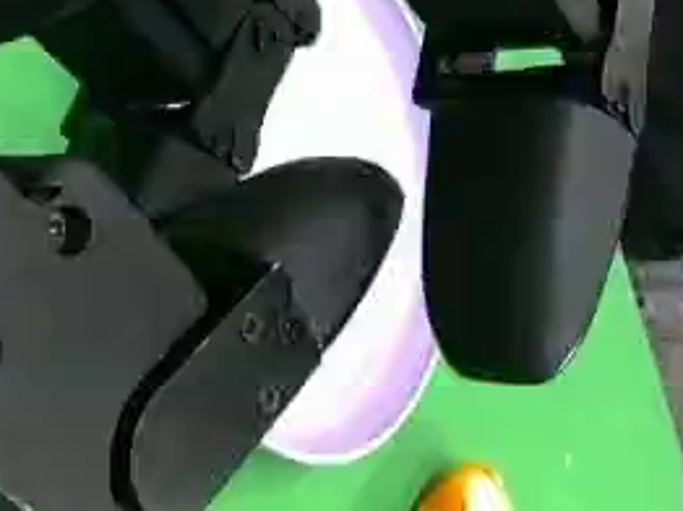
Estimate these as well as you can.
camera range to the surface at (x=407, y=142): 46.5 cm.
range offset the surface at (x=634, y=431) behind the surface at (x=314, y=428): 34.1 cm.
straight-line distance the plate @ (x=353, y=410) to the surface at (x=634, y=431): 38.3 cm.
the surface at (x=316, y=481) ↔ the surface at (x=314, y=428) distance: 3.2 cm.
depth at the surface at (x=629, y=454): 70.5 cm.
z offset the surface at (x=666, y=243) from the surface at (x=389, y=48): 61.4 cm.
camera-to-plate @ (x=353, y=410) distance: 40.3 cm.
